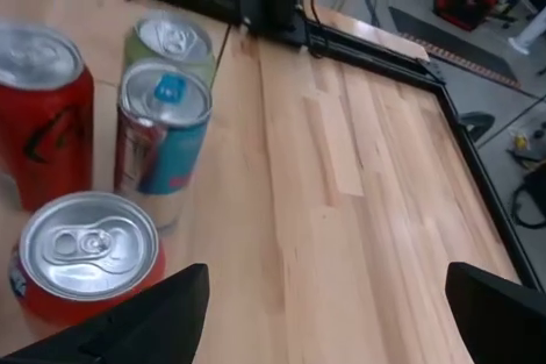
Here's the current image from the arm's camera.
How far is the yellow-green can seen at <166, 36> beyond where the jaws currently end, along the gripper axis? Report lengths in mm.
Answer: about 194 mm
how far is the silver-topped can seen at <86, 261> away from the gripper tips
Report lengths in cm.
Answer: about 11.4 cm
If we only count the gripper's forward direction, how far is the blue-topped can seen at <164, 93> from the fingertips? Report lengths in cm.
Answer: about 13.2 cm
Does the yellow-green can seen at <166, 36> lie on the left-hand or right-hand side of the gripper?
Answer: left
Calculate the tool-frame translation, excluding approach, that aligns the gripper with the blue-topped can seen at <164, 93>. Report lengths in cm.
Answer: 8.8 cm left; 4.3 cm up
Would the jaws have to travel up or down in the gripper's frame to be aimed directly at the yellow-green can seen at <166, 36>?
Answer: up
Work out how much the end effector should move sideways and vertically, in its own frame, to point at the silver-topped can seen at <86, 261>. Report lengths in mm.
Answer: 101 mm left; 21 mm down
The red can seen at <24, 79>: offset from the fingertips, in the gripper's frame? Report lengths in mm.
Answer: 157 mm left; 52 mm up; 116 mm forward
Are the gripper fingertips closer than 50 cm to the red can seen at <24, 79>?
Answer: yes
